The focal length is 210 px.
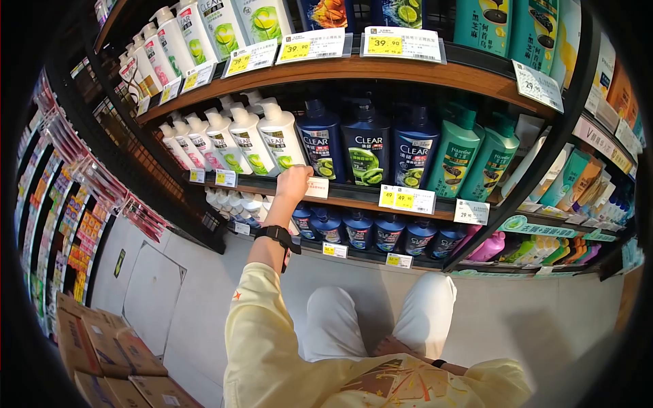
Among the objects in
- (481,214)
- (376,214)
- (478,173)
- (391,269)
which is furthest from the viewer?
(391,269)

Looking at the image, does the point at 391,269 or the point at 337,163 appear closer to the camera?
the point at 337,163

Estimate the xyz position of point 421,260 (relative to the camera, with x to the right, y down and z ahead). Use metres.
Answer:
(0.321, 0.219, 0.685)

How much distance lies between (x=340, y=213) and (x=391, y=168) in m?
0.248

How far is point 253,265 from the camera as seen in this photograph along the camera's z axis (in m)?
0.277

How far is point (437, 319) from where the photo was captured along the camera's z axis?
1.343 ft

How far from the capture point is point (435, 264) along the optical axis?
0.673 metres

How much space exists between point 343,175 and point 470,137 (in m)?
0.304

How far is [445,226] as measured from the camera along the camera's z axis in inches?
21.53

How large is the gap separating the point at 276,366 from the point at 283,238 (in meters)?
0.210

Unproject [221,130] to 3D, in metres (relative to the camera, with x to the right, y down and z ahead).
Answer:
(-0.273, -0.171, 0.438)

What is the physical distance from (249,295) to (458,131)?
0.404 m

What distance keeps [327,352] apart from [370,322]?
1.195 ft

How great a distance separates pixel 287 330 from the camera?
0.235 m

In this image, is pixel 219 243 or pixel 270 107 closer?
pixel 270 107

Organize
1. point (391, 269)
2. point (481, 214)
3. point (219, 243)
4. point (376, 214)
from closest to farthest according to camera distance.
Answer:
point (481, 214) < point (376, 214) < point (391, 269) < point (219, 243)

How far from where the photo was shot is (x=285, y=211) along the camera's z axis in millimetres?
380

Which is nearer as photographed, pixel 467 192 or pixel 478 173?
pixel 478 173

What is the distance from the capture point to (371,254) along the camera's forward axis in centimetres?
75.2

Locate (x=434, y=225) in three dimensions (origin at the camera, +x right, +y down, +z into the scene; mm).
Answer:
(297, 72, 559)

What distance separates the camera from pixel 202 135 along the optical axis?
467 millimetres

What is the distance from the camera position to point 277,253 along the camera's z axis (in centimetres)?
31.5

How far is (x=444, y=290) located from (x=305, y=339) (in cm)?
40.3
